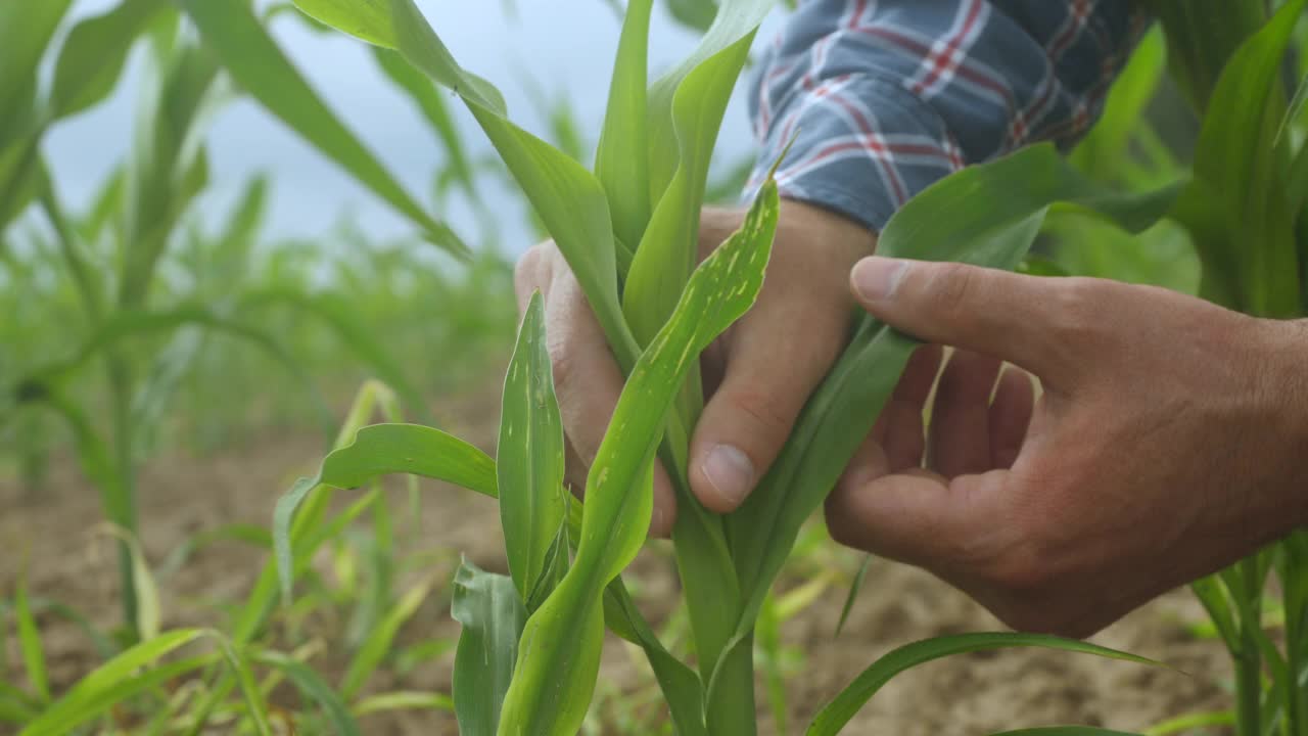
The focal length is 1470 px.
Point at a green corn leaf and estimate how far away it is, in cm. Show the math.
Pixel: (881, 353)
Opposite edges: (739, 643), (1054, 148)
Apparent size = sqrt((1054 - 739)^2 + (643 - 148)^2) = 587 px
Actual size ≈ 23.6 cm
Depth = focal length * actual size / apparent size = 1470 * 23.6 / 587 = 59.1 cm
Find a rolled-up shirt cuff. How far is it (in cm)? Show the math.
Pixel: (857, 147)
Opposite edges: (760, 152), (956, 147)
Apparent size = sqrt((956 - 760)^2 + (152 - 147)^2) = 196 px
Actual size ≈ 9.0 cm
Depth = focal length * actual size / apparent size = 1470 * 9.0 / 196 = 67.5 cm
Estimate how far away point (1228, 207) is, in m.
0.670
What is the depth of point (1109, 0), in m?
0.767
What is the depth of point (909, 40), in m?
0.707
